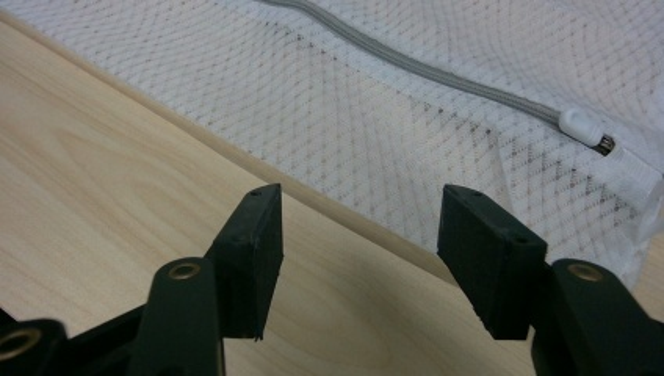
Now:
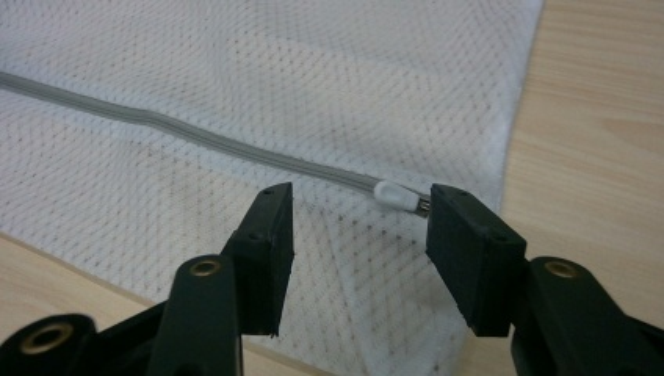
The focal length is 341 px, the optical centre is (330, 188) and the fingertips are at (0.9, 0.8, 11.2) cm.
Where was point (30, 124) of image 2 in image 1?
out of view
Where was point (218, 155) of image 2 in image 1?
[368, 57]
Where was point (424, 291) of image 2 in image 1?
[596, 226]
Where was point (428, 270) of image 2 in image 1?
[599, 207]
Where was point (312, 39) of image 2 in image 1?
out of view
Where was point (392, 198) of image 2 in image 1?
[580, 126]
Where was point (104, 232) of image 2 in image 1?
[243, 105]
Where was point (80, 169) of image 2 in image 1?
[211, 42]
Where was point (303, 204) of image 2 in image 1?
[466, 120]
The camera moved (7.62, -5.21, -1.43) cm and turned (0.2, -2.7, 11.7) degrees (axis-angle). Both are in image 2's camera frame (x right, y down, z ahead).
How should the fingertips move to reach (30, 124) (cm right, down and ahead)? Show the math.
In image 1: out of view, so can't triangulate
Depth by eye ≈ 20.7 cm
Right of the camera ≈ -18.4 cm
Down from the camera ≈ -3.9 cm
From the fingertips = (right, down, depth) - fingertips = (-18.4, -3.9, 20.7) - (0.9, 0.8, 11.2) = (-19.3, -4.7, 9.5) cm
Is that point where the fingertips would close? no
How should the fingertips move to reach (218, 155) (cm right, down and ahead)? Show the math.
In image 1: (368, 57)
Lens distortion: small
Corrected for the turn = (368, 57) rotated by (-0.2, 2.7, -11.7) degrees = (357, 51)
Shift in x = 357 - 218 = 139 px
Pixels from centre = 357 - 330 = 27 px
Depth = (focal length · move right - pixels from centre · move ahead) / shift = (341 · 7.62 - 27 · (-1.43)) / 139 = (2598.42 - (-38.61)) / 139 = 2637.03 / 139 = 19.0 cm
Right of the camera = (x - centre x) · depth / focal length = (218 - 330) · 19.0 / 341 = -6.2 cm
Down from the camera = (y - centre y) · depth / focal length = (155 - 188) · 19.0 / 341 = -1.8 cm
From the fingertips = (right, down, depth) - fingertips = (-6.2, -1.8, 19.0) - (0.9, 0.8, 11.2) = (-7.1, -2.6, 7.8) cm
Is that point where the fingertips would close? no
